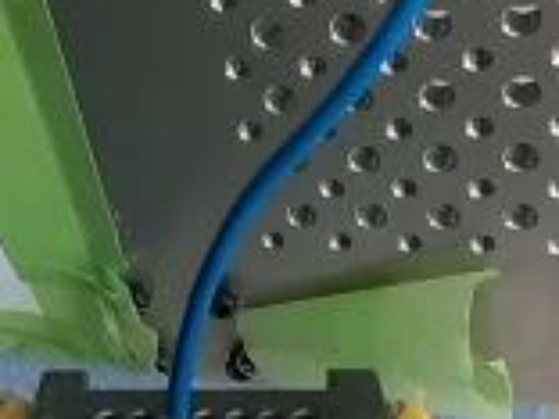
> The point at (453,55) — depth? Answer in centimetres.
It's roughly 27.4 cm from the lens.
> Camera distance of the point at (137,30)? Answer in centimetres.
I'd say 28.6 cm.
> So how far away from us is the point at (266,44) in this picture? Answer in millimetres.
About 283 mm.
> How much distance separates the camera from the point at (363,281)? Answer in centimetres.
I'd estimate 33.2 cm.
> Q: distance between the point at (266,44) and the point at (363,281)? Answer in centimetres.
Roughly 8.6 cm in a straight line.
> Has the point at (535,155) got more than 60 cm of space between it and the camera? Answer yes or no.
no
